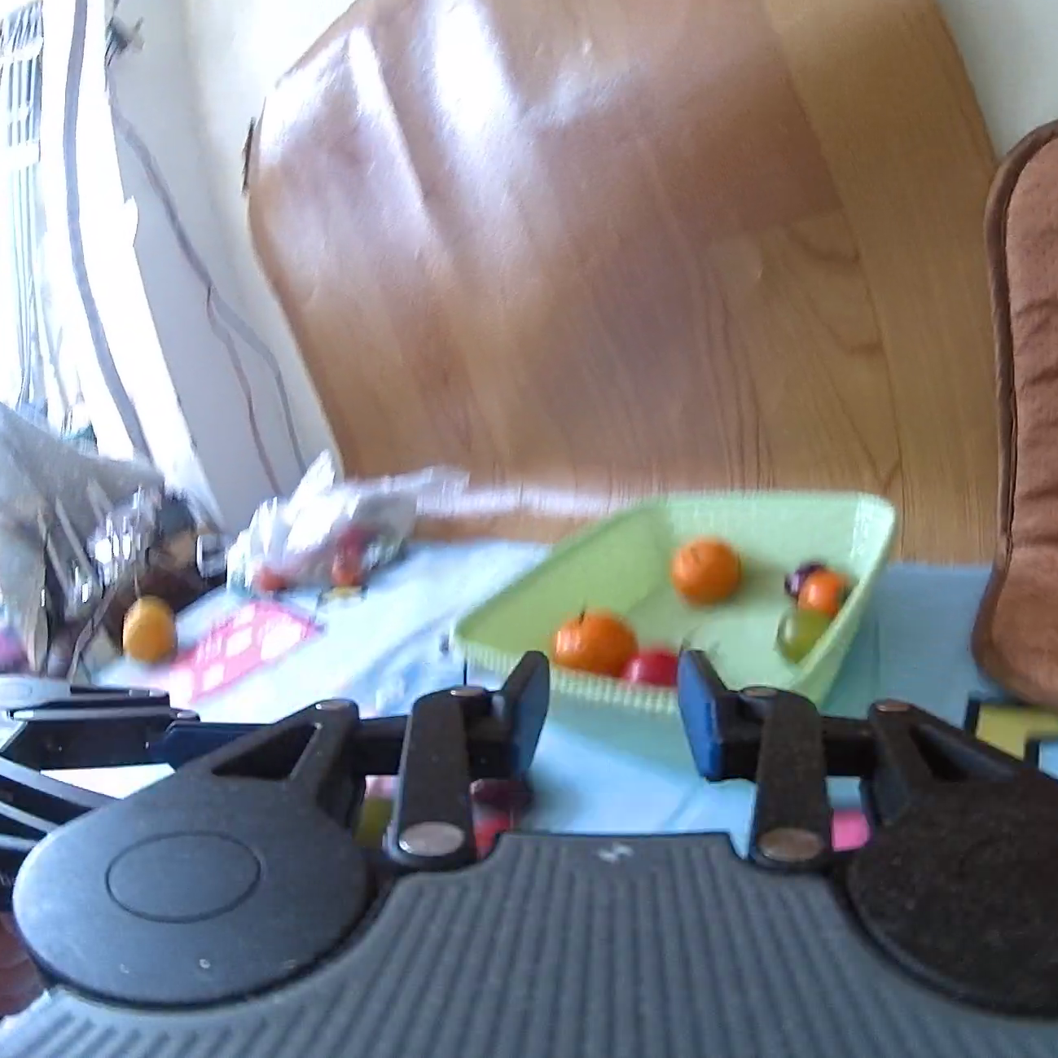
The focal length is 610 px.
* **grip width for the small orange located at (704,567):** 3.9 cm
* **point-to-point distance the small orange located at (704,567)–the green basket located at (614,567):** 5.6 cm
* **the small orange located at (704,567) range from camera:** 32.7 cm
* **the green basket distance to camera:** 35.5 cm
